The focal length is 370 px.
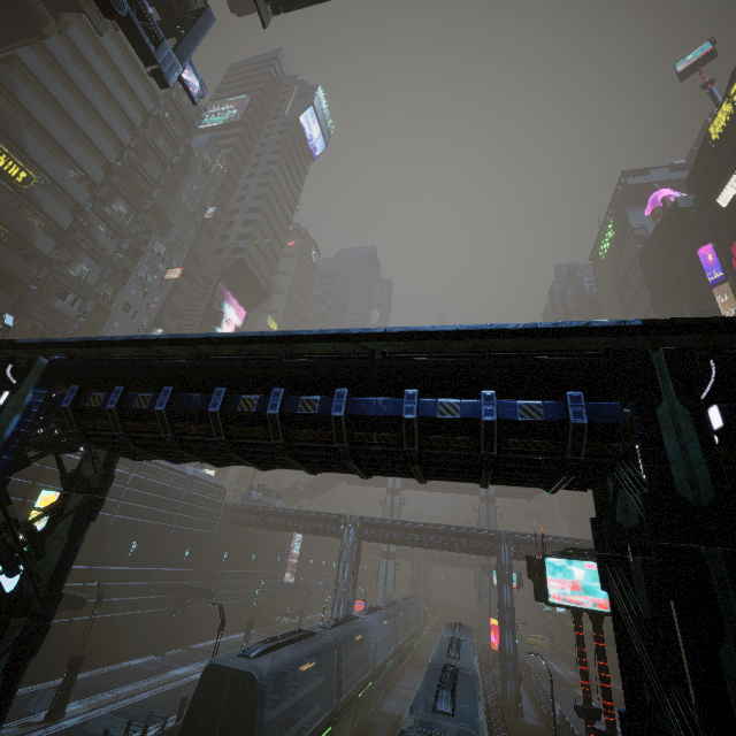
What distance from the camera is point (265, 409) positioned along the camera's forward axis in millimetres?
7340

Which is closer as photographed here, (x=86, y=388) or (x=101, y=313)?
(x=86, y=388)

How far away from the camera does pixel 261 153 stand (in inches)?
2623

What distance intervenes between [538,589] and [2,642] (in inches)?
635

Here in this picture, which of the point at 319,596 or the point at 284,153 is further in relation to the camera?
the point at 284,153

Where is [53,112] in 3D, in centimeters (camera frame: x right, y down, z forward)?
(-2644, -2151, 3094)

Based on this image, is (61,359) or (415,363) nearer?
(415,363)

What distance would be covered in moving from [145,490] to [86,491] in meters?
20.5

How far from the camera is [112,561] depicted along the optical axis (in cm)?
2544

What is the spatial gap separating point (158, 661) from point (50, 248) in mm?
33484

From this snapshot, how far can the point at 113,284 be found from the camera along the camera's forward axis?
39.0m

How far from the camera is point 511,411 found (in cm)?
620

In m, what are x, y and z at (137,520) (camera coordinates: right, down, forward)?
(-17.02, 11.24, 27.16)

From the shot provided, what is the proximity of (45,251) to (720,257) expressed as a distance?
66.1 m

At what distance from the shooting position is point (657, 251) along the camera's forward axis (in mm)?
53125

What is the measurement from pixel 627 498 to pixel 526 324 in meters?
4.43

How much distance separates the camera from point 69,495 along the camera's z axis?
10516 mm

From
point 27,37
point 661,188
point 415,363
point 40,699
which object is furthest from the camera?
point 661,188

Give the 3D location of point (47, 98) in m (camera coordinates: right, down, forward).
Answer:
(-26.56, -22.36, 30.52)

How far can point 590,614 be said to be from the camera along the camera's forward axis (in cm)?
1155

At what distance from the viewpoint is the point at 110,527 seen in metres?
25.2

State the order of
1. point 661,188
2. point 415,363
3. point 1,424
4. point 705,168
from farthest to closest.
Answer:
point 661,188
point 705,168
point 1,424
point 415,363

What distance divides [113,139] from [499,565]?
53033 mm
